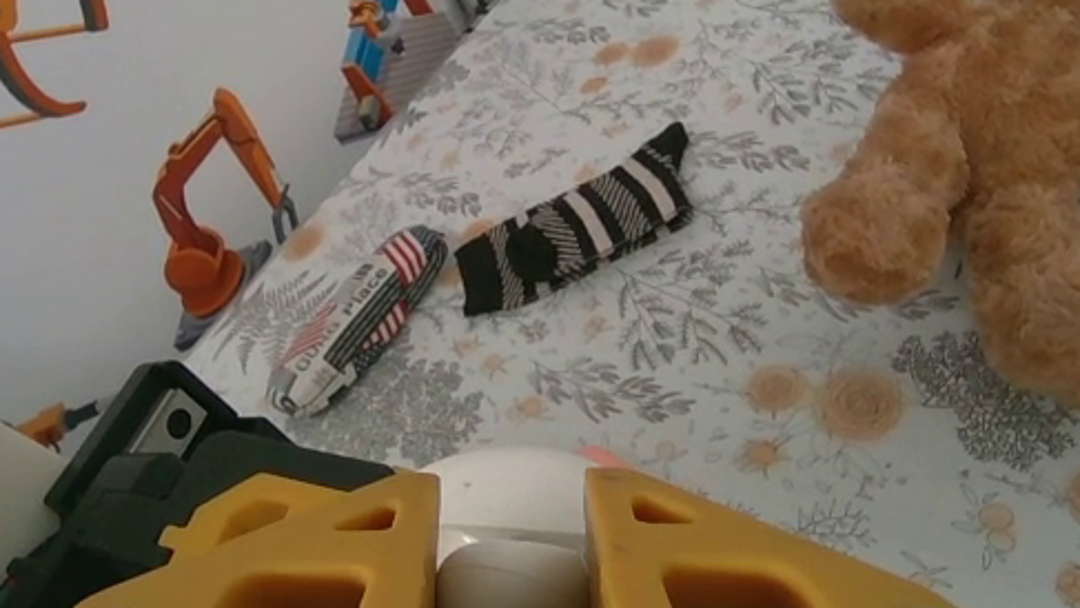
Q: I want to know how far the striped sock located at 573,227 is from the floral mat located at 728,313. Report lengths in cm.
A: Best guess: 12.7 cm.
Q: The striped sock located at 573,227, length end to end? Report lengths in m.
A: Around 0.164 m long.
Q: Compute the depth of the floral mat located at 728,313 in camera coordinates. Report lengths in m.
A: Maybe 0.498 m.
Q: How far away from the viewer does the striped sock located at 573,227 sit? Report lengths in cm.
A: Depth: 58.3 cm.
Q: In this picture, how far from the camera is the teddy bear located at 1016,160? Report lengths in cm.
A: It's 41.0 cm away.
